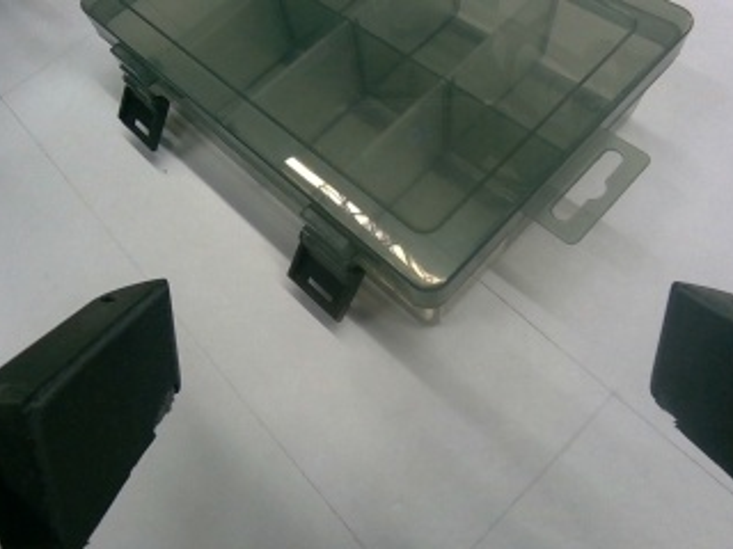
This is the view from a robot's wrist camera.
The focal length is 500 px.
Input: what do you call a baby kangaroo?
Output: a joey
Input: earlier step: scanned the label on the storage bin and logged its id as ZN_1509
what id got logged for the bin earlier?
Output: ZN_1509
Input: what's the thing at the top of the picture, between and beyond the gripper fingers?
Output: it's a see-through plastic box with divided compartments.
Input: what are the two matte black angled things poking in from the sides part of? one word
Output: gripper
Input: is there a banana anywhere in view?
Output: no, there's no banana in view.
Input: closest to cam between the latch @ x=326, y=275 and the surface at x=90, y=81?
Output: The latch @ x=326, y=275
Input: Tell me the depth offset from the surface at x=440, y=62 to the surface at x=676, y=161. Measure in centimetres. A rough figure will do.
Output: Approximately -3 cm
